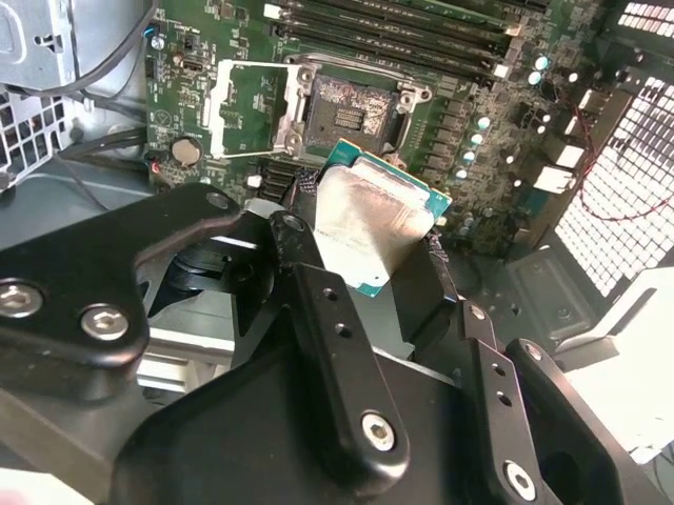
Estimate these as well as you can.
Q1. Range to the cpu cover at [250, 105]?
A1. 29.5 centimeters

Q2. At what distance from the camera does the point at [653, 487] appear?
A2. 8.3 centimeters

Q3. Where along the depth axis is the point at [663, 222], counting from the camera?
A3. 21.6 centimeters

Q4. Camera-to-point at [512, 380] range?
A4. 9.1 centimeters

Q5. From the camera, how far is the point at [36, 262]?
A5. 6.4 centimeters

Q6. As seen in the photo, which lies farther from the camera: the point at [295, 319] or the point at [42, 322]?
A6. the point at [295, 319]

Q7. Measure the straight-line distance from the cpu cover at [250, 105] to the point at [663, 222].
A7. 26.0 centimeters

Q8. depth from camera for the point at [652, 190]
A8. 22.7 centimeters

